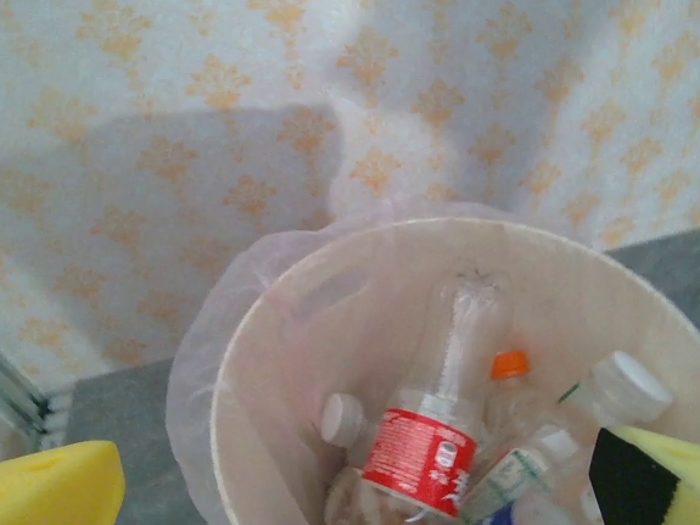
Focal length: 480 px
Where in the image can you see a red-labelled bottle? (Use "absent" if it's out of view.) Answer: (426,451)
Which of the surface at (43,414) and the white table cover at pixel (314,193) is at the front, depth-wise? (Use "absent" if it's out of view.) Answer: absent
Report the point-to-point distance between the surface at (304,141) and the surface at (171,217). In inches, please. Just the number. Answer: 7
